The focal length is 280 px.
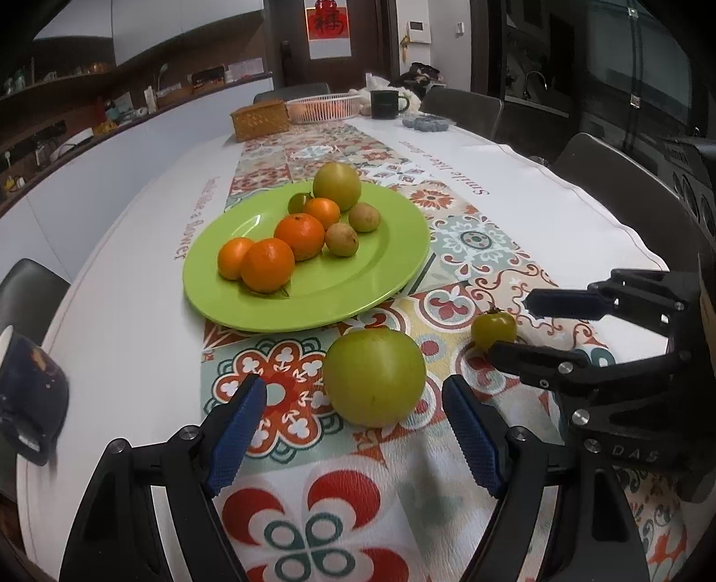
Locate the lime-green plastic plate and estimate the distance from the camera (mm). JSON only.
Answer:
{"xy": [384, 265], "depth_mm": 203}

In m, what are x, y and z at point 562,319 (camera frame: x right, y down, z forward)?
(0.159, 0.020, 0.173)

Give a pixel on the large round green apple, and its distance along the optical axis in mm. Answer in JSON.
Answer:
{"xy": [374, 376], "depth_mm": 110}

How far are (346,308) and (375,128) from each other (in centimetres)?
61.5

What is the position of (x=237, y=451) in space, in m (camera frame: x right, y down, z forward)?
(-0.042, 0.055, 0.078)

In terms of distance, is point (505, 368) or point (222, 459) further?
point (505, 368)

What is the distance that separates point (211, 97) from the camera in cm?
124.6

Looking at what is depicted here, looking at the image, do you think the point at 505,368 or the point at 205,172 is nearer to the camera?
the point at 505,368

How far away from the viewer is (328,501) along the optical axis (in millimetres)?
105

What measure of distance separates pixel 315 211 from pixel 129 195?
1.485m

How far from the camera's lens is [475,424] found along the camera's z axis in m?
0.079

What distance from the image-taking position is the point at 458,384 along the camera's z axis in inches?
4.03

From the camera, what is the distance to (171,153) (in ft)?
4.497

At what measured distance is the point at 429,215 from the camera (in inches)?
11.02

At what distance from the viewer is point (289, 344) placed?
17.5 centimetres

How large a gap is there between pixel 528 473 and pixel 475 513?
0.239ft

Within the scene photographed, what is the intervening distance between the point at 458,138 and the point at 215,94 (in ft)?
5.185

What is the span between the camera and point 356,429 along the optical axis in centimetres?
13.2

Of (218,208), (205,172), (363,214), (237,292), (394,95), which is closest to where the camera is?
(237,292)
